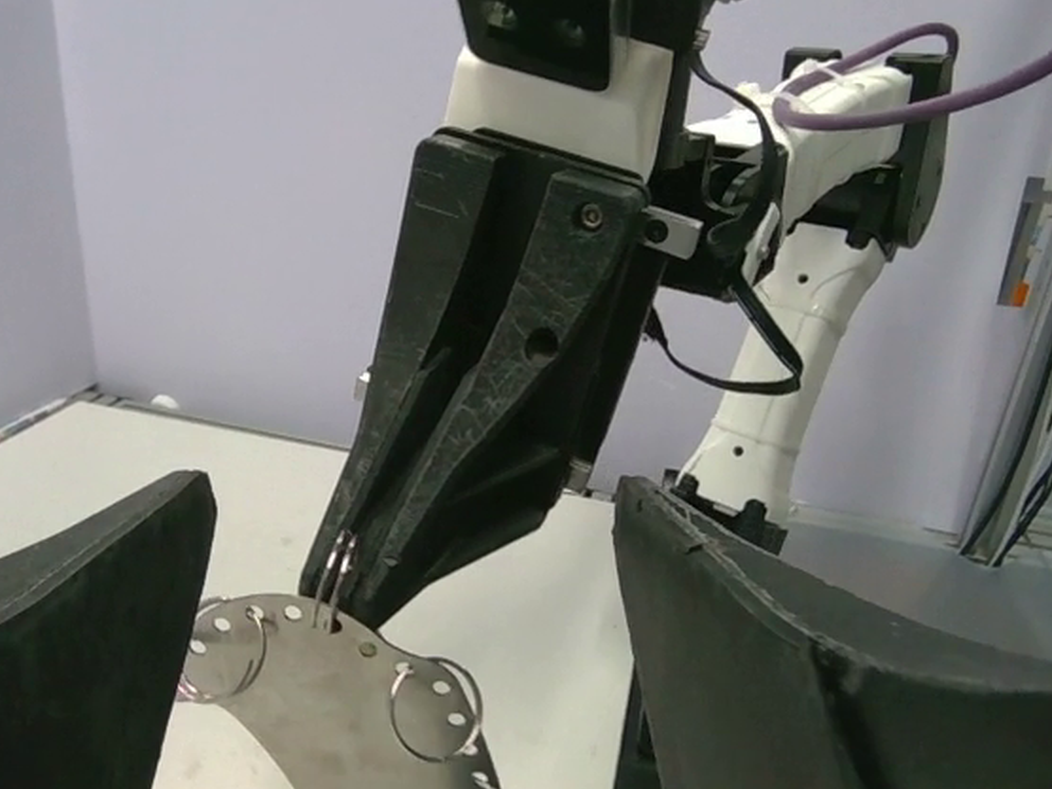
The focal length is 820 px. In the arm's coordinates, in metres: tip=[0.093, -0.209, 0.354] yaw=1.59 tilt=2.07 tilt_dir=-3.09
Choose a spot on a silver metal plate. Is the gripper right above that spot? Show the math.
Silver metal plate: at (356, 708)
Where the gripper would land: (395, 739)
Offset right in the picture ≈ -0.009 m
Offset up in the picture ≈ 0.005 m
Picture right, in the arm's axes = (cos(yaw), sin(yaw)) = (cos(1.59), sin(1.59)) = (-0.019, 1.000)
Picture up, in the arm's axes = (-sin(yaw), cos(yaw)) = (-1.000, -0.019)
Move = offset right · picture right + offset up · picture up = -0.009 · (-0.019, 1.000) + 0.005 · (-1.000, -0.019) = (-0.005, -0.009) m
New position = tip + move = (0.093, -0.209) + (-0.005, -0.009) = (0.088, -0.218) m
Distance to move = √((-0.005)² + (-0.009)²) = 0.010 m
Lined up (within 0.02 m)? 0.010 < 0.02, so yes
